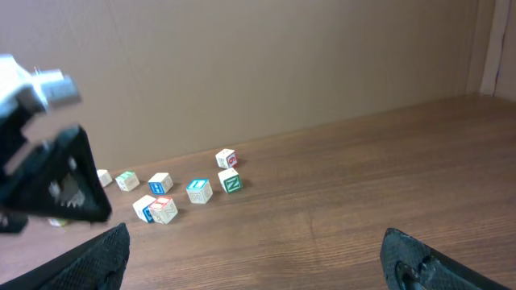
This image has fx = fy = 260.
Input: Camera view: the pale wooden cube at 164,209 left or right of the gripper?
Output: Left
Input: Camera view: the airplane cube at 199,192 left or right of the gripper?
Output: Left
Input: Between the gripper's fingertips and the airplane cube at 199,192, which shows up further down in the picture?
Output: The gripper's fingertips
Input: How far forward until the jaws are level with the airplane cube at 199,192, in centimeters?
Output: 29.0 centimeters
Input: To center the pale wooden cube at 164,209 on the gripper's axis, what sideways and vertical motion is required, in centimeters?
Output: 14.6 centimeters to the left, then 19.4 centimeters down
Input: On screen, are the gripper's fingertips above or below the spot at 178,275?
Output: Above
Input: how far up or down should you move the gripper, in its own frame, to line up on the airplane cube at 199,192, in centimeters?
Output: 18.2 centimeters down
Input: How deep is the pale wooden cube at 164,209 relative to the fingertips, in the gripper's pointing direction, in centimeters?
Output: 25.9 centimeters
